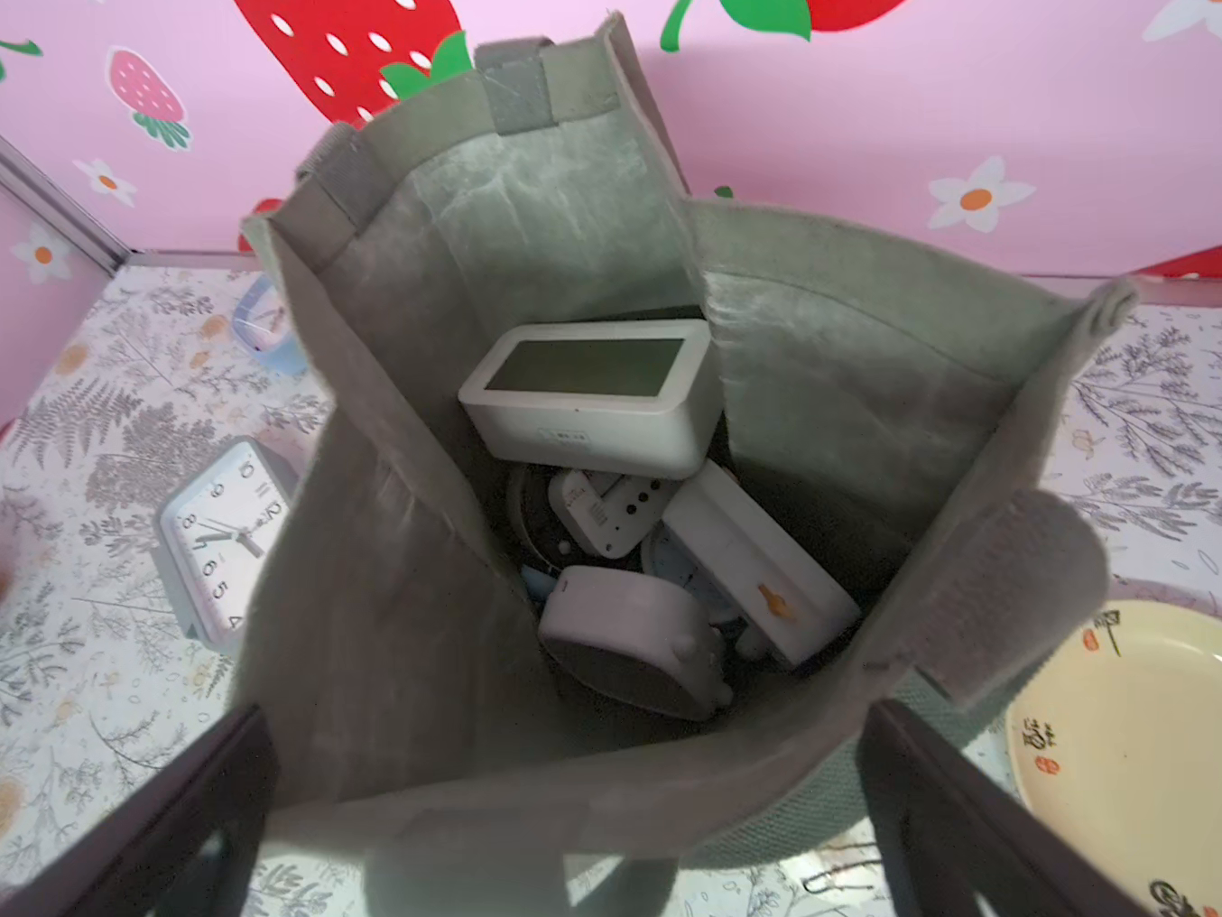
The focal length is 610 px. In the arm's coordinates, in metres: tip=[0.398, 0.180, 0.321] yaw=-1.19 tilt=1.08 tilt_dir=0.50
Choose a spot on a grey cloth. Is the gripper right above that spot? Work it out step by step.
Grey cloth: at (899, 360)
Going straight down, the gripper lands at: (691, 822)
Gap right in the picture: about 0.085 m
Gap up in the picture: about 0.096 m
Picture right, in the arm's axes = (cos(yaw), sin(yaw)) = (cos(-1.19), sin(-1.19)) = (0.372, -0.928)
Picture up, in the arm's axes = (-sin(yaw), cos(yaw)) = (0.928, 0.372)
Move = gap right * picture right + gap up * picture up = 0.085 * (0.372, -0.928) + 0.096 * (0.928, 0.372) = (0.121, -0.043) m
Target = tip + move = (0.398, 0.180) + (0.121, -0.043) = (0.519, 0.137) m
Distance to move = sqrt(0.121^2 + (-0.043)^2) = 0.128 m
Lined up (within 0.02 m)? 0.128 >= 0.02, so no
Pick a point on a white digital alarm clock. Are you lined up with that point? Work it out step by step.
White digital alarm clock: at (592, 394)
Going straight down, the gripper lands at: (691, 822)
Gap right in the picture: about -0.021 m
Gap up in the picture: about 0.161 m
Picture right, in the arm's axes = (cos(yaw), sin(yaw)) = (cos(-1.19), sin(-1.19)) = (0.372, -0.928)
Picture up, in the arm's axes = (-sin(yaw), cos(yaw)) = (0.928, 0.372)
Move = gap right * picture right + gap up * picture up = -0.021 * (0.372, -0.928) + 0.161 * (0.928, 0.372) = (0.142, 0.079) m
Target = tip + move = (0.398, 0.180) + (0.142, 0.079) = (0.540, 0.259) m
Distance to move = sqrt(0.142^2 + 0.079^2) = 0.162 m
Lined up (within 0.02 m)? 0.162 >= 0.02, so no
